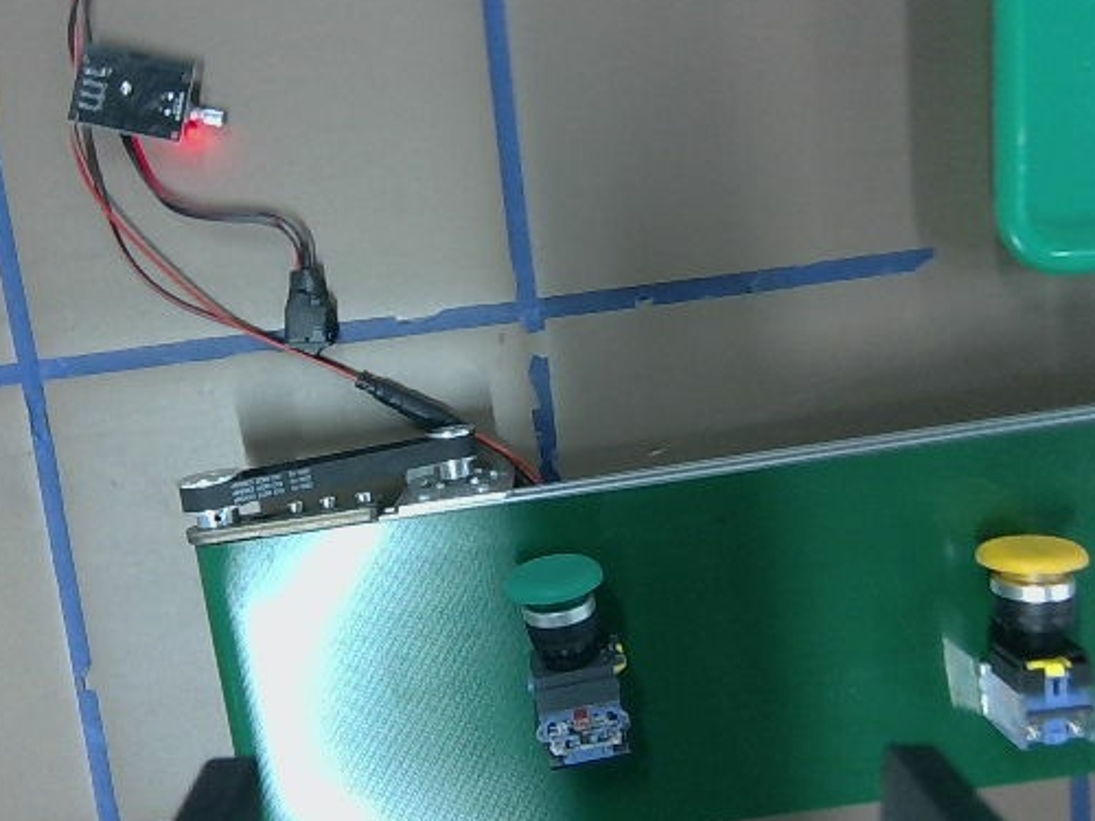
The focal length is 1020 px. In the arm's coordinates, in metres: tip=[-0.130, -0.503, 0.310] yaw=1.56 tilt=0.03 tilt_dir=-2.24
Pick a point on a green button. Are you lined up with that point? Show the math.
Green button: at (557, 579)
Going straight down, the gripper lands at: (533, 491)
Error right in the picture ≈ 0.009 m
Error up in the picture ≈ -0.032 m
Picture right, in the arm's axes = (cos(yaw), sin(yaw)) = (cos(1.56), sin(1.56)) = (0.011, 1.000)
Picture up, in the arm's axes = (-sin(yaw), cos(yaw)) = (-1.000, 0.011)
Move = error right × picture right + error up × picture up = 0.009 × (0.011, 1.000) + (-0.032) × (-1.000, 0.011) = (0.032, 0.009) m
New position = tip + move = (-0.130, -0.503) + (0.032, 0.009) = (-0.098, -0.494) m
Distance to move = √(0.032² + 0.009²) = 0.033 m
Lined up (within 0.02 m)? 0.033 ≥ 0.02, so no
